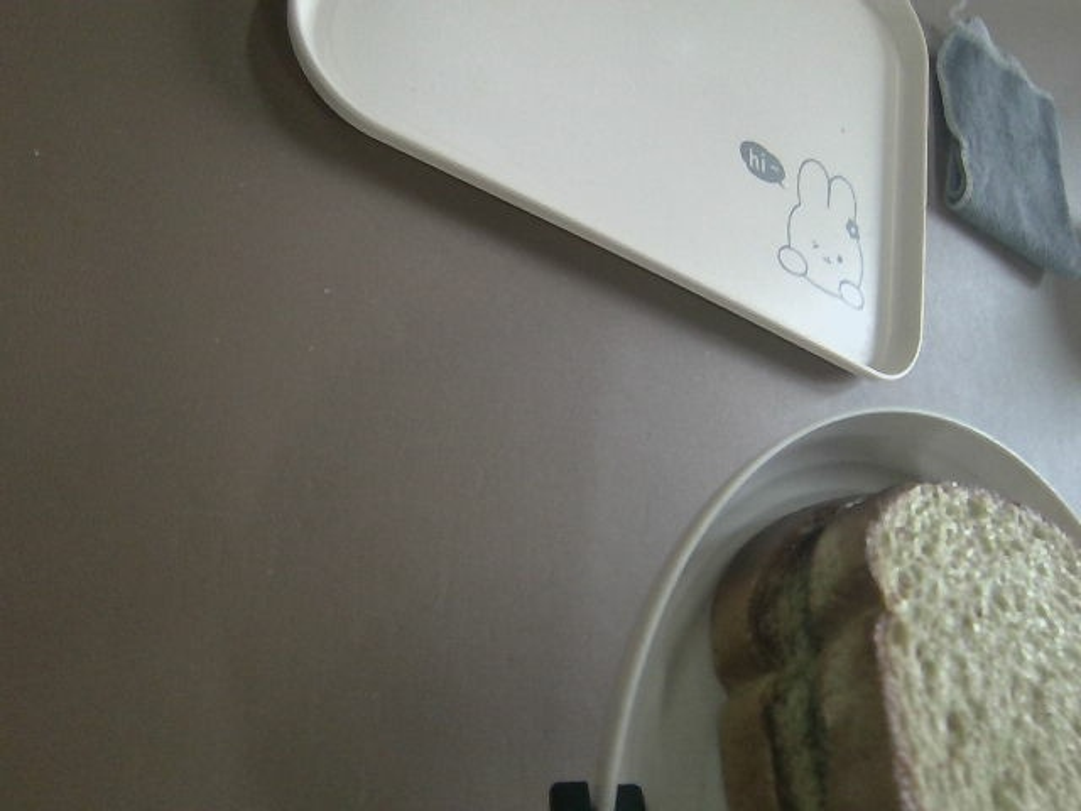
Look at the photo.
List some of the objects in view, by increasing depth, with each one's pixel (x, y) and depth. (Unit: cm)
bread sandwich: [909, 647], 15.1 cm
white tray: [662, 740], 17.5 cm
white tray: [764, 159], 34.8 cm
blue cloth: [1004, 171], 45.3 cm

